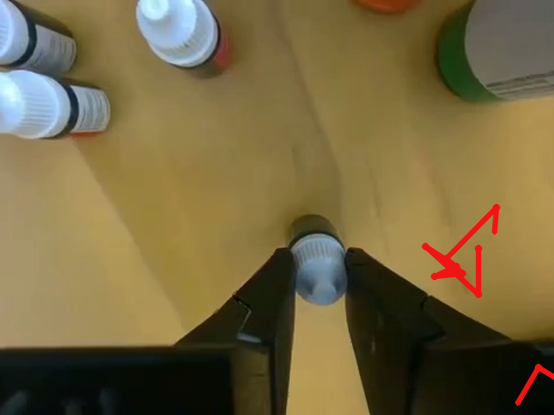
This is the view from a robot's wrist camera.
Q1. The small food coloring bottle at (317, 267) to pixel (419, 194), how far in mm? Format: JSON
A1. {"estimate_mm": 62}

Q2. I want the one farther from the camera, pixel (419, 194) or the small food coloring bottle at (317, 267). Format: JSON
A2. {"estimate": "pixel (419, 194)"}

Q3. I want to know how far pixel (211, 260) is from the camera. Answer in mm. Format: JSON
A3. {"estimate_mm": 146}

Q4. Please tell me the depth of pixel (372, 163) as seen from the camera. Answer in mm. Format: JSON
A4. {"estimate_mm": 137}

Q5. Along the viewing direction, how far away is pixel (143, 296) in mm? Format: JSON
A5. {"estimate_mm": 149}

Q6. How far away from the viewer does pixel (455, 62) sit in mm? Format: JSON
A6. {"estimate_mm": 113}

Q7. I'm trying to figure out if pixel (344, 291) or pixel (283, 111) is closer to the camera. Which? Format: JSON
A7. {"estimate": "pixel (344, 291)"}

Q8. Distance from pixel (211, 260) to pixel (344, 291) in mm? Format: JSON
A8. {"estimate_mm": 62}

